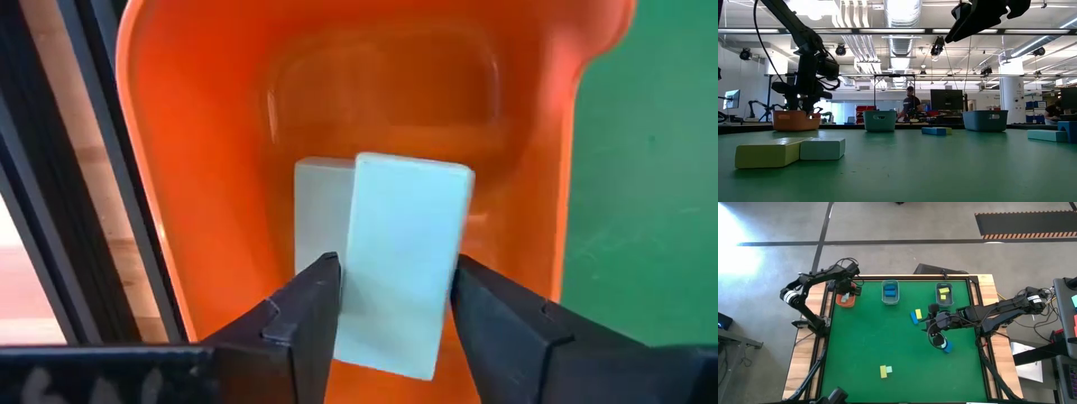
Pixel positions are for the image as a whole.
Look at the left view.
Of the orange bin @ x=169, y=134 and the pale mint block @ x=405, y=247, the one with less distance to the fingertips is the pale mint block.
